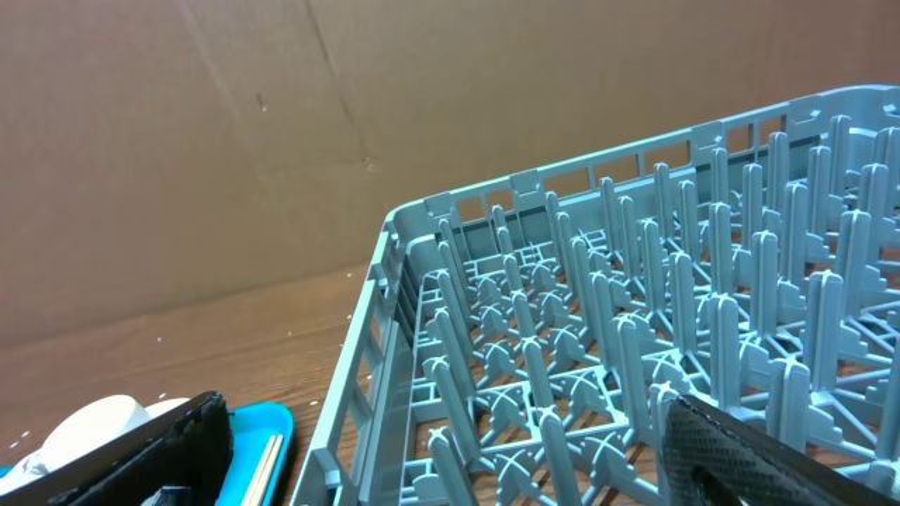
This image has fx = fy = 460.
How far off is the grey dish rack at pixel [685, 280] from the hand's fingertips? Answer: 0.284 m
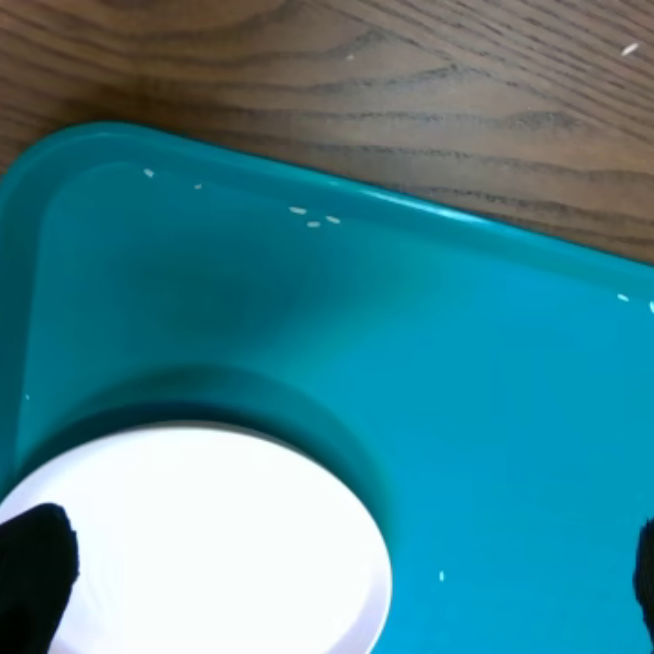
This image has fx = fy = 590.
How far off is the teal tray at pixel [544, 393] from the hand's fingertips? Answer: 0.201 m
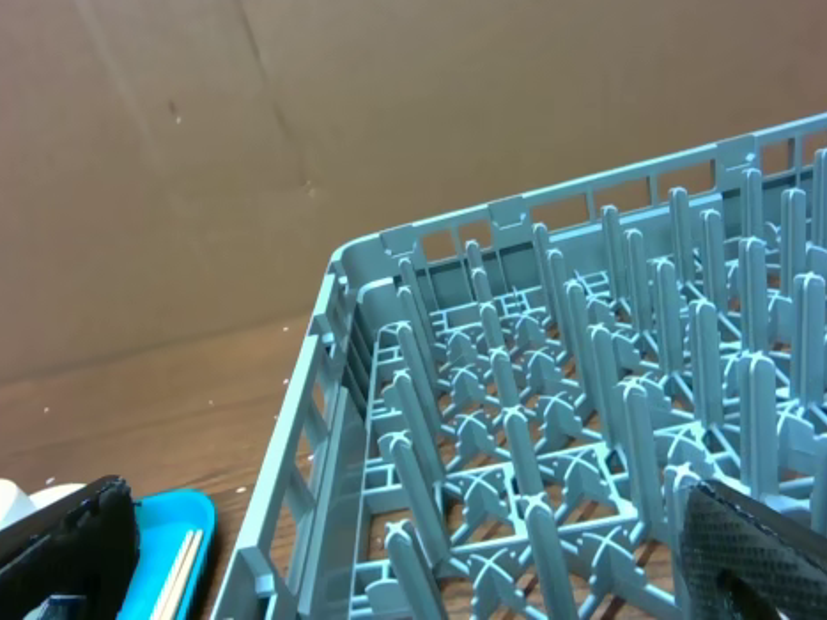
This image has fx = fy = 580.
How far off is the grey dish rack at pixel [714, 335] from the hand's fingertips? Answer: 0.286 m
